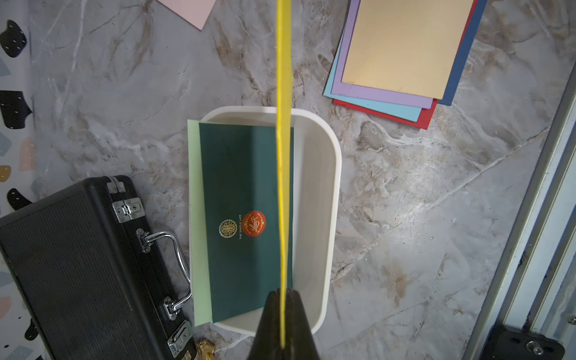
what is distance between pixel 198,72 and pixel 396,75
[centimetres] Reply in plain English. approx 24.8 cm
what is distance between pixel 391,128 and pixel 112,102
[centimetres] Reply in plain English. approx 39.3 cm
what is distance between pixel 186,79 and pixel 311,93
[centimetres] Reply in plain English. approx 17.1 cm
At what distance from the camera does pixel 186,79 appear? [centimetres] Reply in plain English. That's 27.6 cm.
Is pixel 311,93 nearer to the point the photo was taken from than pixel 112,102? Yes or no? Yes.
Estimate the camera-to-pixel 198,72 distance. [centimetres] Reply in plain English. The depth is 27.2 cm.
